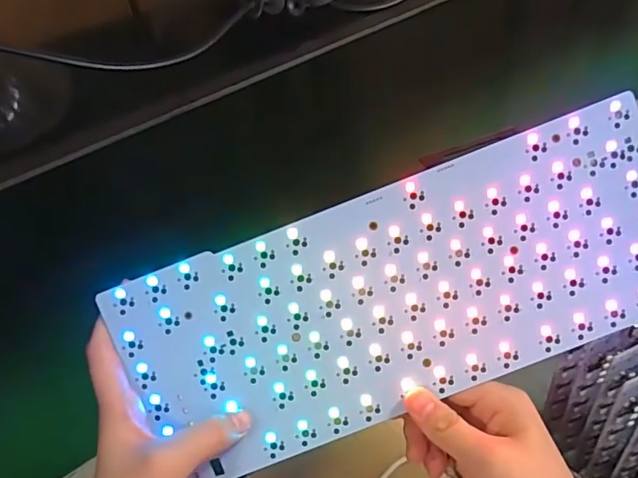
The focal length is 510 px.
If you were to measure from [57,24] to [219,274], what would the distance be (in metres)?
0.84

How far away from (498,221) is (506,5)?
3.383 ft

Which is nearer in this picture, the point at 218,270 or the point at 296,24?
the point at 218,270

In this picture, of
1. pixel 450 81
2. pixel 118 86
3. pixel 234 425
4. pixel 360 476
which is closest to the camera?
pixel 234 425

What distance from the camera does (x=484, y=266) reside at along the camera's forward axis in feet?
0.93

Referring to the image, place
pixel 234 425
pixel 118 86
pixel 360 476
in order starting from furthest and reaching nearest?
pixel 118 86 → pixel 360 476 → pixel 234 425

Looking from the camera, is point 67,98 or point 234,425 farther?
point 67,98

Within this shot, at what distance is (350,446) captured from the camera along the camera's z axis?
381mm

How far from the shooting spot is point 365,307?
0.28 metres

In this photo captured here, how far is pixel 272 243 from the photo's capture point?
11.17 inches

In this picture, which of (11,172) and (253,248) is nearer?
(253,248)

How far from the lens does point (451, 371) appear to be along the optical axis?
281mm

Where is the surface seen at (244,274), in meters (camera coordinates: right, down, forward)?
(-0.041, 0.020, 0.284)

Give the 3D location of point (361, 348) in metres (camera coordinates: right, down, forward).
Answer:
(0.024, 0.062, 0.282)

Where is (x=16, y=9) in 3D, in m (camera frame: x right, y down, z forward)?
(-0.496, -0.375, 0.862)

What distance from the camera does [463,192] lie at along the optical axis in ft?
0.93

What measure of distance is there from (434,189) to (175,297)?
156 millimetres

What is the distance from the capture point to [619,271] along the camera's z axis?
0.28 m

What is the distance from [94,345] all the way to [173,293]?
51 millimetres

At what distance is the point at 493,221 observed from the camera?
28.2cm

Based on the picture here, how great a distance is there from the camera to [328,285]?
0.928 feet

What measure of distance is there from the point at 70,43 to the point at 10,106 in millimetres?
323

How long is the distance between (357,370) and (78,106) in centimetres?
62.7
